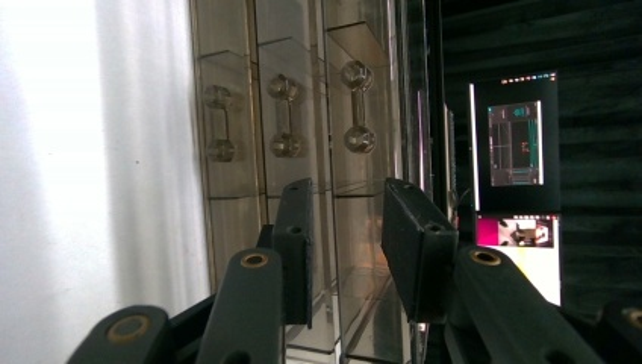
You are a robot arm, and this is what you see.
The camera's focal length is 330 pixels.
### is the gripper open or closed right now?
The gripper is open.

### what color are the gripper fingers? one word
Black

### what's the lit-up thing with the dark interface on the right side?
a computer screen

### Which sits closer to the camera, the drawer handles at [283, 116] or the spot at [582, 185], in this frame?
The nearer one is the drawer handles at [283, 116].

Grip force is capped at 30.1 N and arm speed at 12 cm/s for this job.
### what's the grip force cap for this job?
The grip force cap is 30.1 N.

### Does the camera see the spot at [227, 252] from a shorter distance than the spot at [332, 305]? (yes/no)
no

